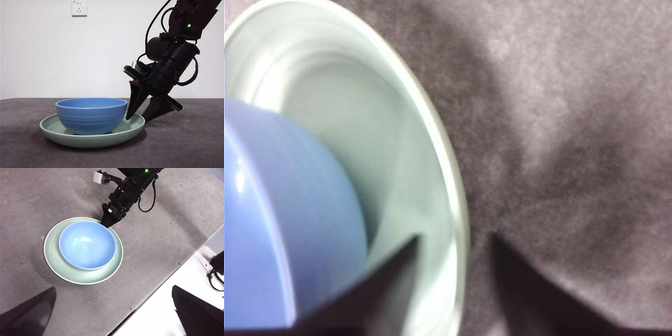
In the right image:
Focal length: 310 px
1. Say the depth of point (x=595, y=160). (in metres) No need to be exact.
0.10 metres
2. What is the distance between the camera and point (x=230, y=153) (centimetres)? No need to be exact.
19 centimetres
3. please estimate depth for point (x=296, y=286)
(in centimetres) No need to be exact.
9 centimetres
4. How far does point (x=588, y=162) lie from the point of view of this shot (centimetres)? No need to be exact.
10 centimetres
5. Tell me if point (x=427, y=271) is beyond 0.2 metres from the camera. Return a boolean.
false
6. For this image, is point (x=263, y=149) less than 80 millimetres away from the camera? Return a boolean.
false
